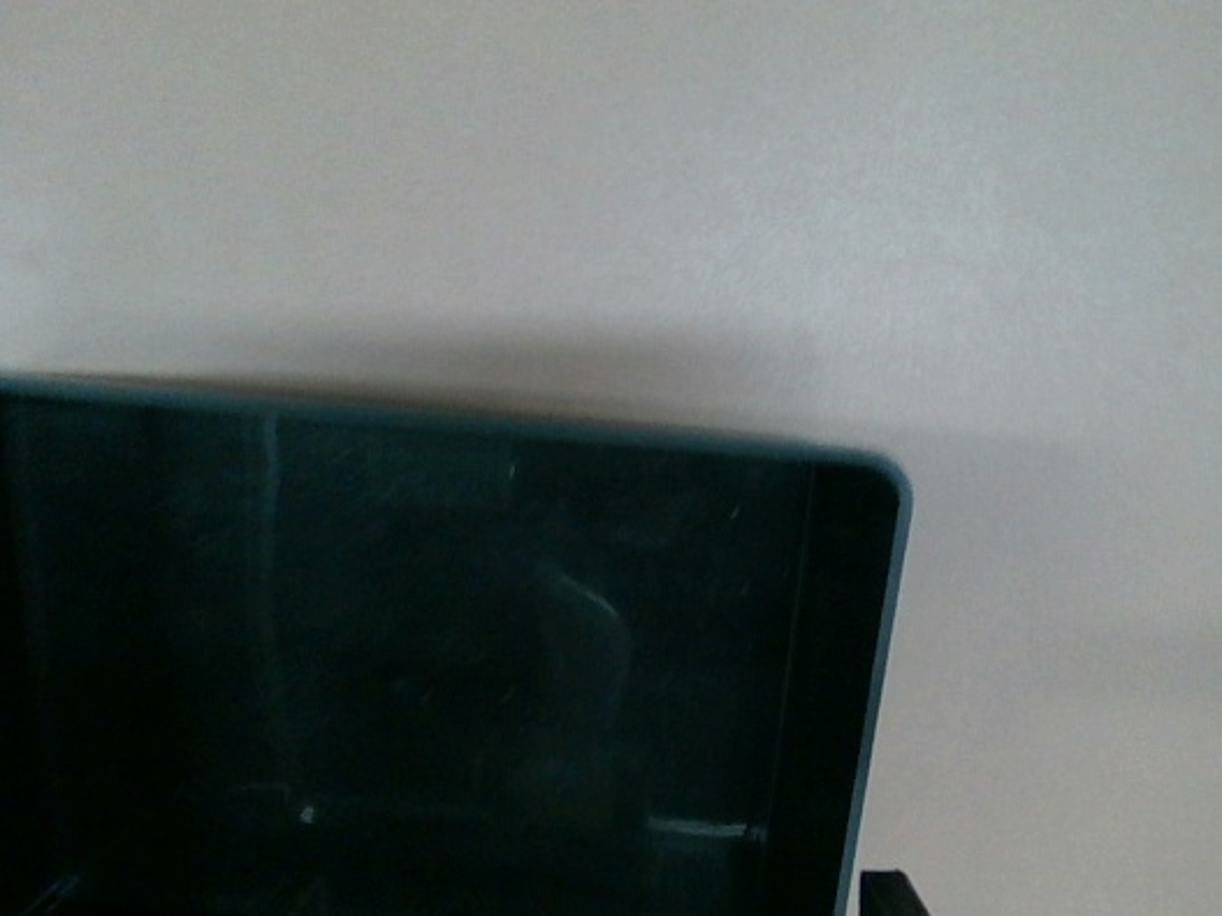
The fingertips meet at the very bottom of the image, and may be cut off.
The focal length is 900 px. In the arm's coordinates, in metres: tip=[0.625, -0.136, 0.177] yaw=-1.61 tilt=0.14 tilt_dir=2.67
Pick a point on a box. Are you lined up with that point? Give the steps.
Box: pixel (506, 678)
Spot straight below the gripper: (647, 610)
Error right in the picture ≈ -0.054 m
Error up in the picture ≈ -0.027 m
Picture right, in the arm's axes = (cos(yaw), sin(yaw)) = (cos(-1.61), sin(-1.61)) = (-0.039, -0.999)
Picture up, in the arm's axes = (-sin(yaw), cos(yaw)) = (0.999, -0.039)
Move = error right × picture right + error up × picture up = -0.054 × (-0.039, -0.999) + (-0.027) × (0.999, -0.039) = (-0.025, 0.055) m
Goal = tip + move = (0.625, -0.136) + (-0.025, 0.055) = (0.600, -0.081) m
Distance to move = √((-0.025)² + 0.055²) = 0.060 m
Lined up (within 0.02 m)? 0.060 ≥ 0.02, so no
